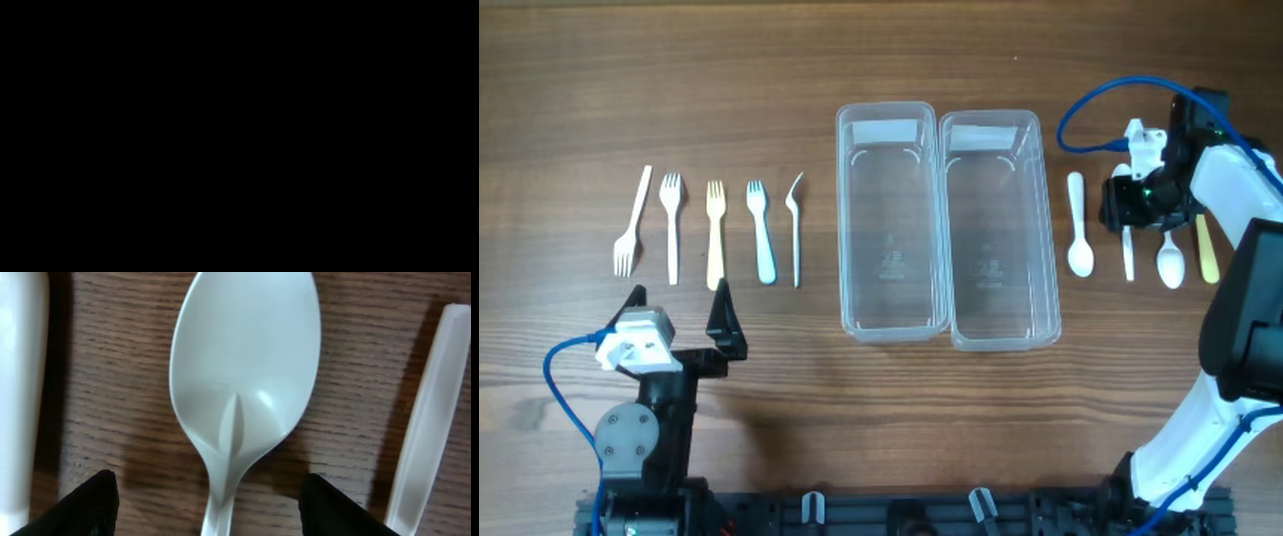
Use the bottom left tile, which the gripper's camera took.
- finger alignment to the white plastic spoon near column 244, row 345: right: 1.0cm / up: 4.3cm
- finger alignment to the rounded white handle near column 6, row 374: left: 5.4cm / up: 3.6cm
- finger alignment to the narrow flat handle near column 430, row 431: right: 6.4cm / up: 2.0cm
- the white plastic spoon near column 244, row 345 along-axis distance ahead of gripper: 0.7cm
